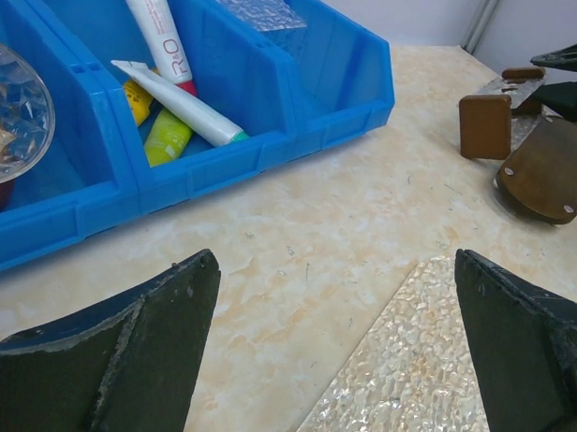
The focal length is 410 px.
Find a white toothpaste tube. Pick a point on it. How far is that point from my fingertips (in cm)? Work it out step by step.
Where the fingertips would meet: at (336, 260), depth ≈ 14.9 cm
White toothpaste tube: at (159, 16), depth ≈ 41.1 cm
Ahead = object depth - fingertip depth = 41.1 - 14.9 = 26.2 cm
Right of the fingertips ≈ -18.1 cm
Down from the fingertips ≈ -21.5 cm
Straight-line distance = sqrt(ahead^2 + right^2 + down^2) = sqrt(26.2^2 + (-18.1)^2 + (-21.5)^2) = 38.4 cm
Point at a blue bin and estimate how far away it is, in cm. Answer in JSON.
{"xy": [74, 195], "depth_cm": 26.5}
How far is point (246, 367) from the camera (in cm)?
27.0
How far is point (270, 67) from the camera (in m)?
0.357
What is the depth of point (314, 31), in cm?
50.4
